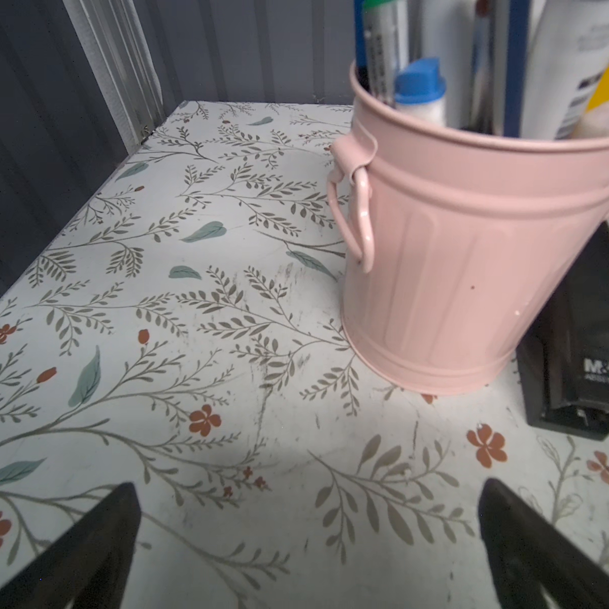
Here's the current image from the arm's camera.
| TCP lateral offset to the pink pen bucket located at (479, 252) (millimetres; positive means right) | 51 |
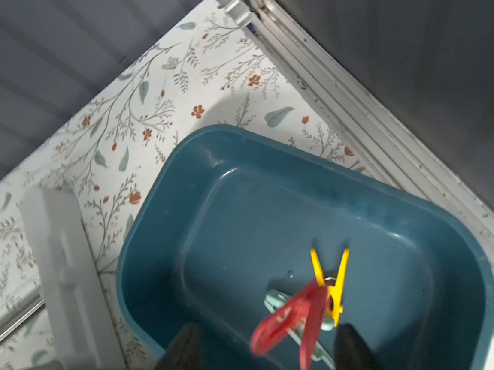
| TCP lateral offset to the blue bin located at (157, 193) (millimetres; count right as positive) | -99 |
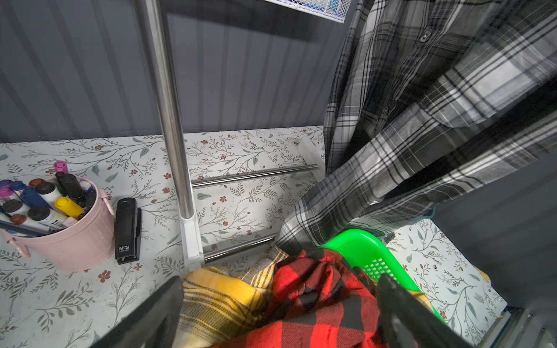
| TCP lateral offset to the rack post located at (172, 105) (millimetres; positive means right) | -110 |
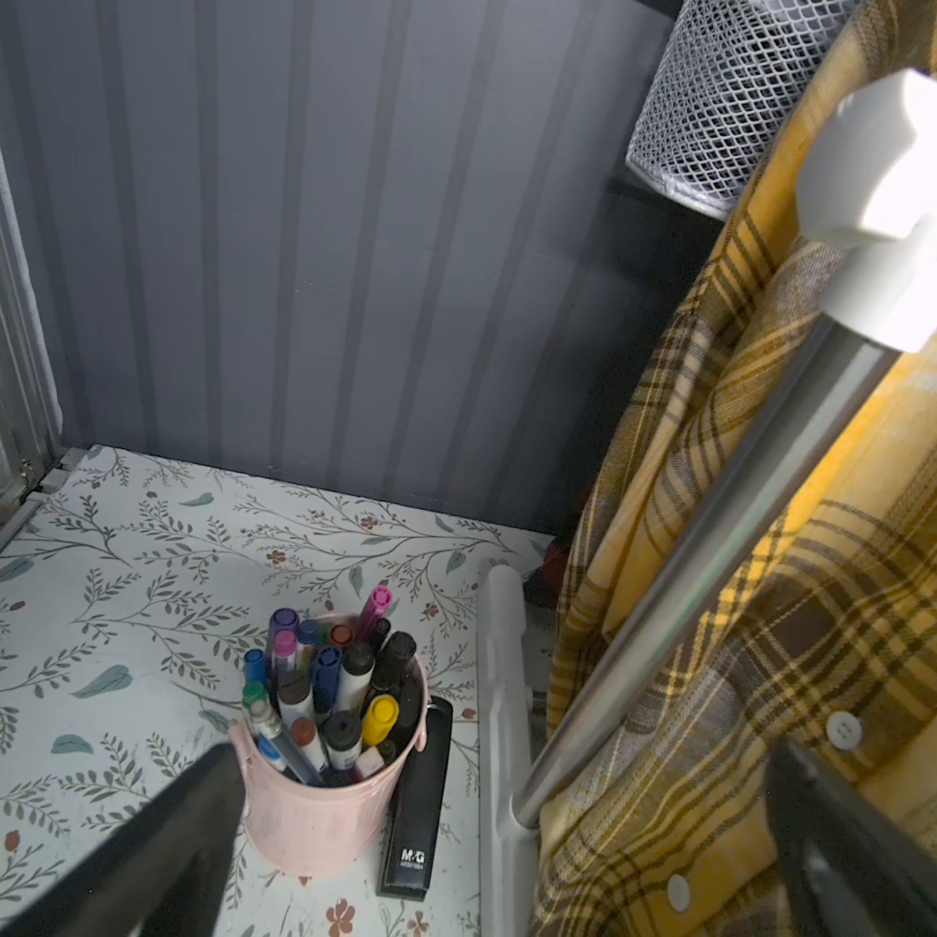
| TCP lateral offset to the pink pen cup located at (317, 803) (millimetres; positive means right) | -87 |
